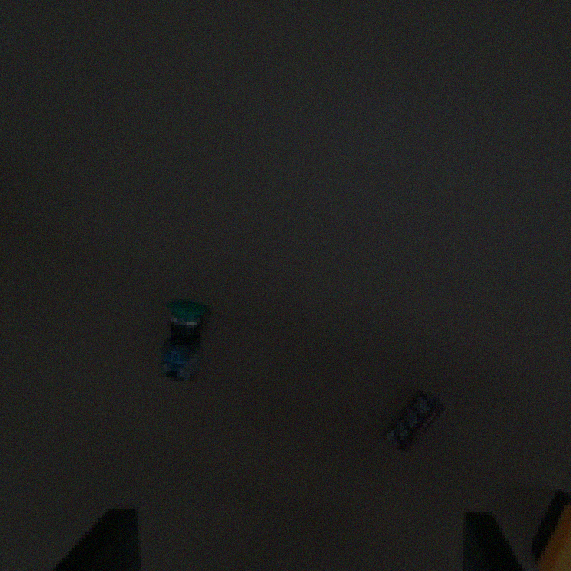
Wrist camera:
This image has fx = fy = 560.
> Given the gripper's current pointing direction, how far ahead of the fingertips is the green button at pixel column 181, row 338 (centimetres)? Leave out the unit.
40.5
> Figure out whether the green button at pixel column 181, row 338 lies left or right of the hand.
left
